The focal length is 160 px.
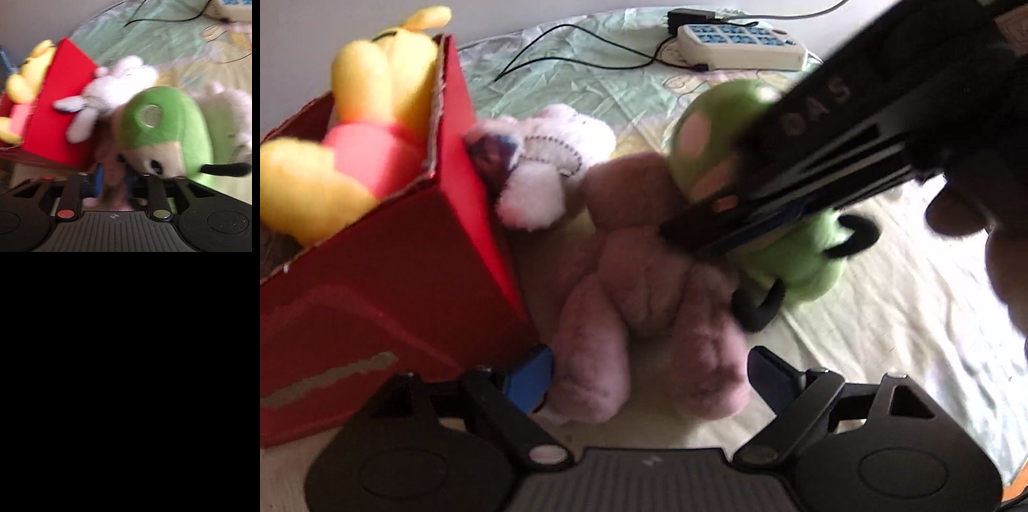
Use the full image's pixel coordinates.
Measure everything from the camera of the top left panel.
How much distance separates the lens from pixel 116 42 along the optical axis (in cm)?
36.9

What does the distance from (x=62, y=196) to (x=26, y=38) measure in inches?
37.87

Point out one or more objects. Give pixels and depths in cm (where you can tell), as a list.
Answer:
- green plush [170,120]
- yellow plush [27,83]: 18.4 cm
- white plush bear [115,83]: 21.9 cm
- power strip [250,4]
- box [54,115]: 19.8 cm

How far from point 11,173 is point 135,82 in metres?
2.423

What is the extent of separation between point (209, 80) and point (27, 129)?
248 millimetres

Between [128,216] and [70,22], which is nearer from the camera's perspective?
[128,216]

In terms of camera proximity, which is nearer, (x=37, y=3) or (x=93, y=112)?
(x=93, y=112)

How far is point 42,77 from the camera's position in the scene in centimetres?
19.7

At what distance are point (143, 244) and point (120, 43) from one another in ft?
1.297

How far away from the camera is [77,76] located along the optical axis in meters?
0.242

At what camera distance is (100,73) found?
0.257 m

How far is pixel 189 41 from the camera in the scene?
0.251 metres

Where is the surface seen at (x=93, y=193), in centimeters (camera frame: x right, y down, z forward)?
(-1.8, 3.9, 8.7)

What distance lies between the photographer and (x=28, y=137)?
16.4 centimetres

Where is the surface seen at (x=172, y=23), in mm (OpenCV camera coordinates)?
(103, -218, 291)

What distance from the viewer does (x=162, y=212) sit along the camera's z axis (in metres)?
0.059

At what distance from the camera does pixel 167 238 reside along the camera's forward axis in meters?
0.045

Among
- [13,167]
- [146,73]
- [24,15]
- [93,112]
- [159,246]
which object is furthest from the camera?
[13,167]
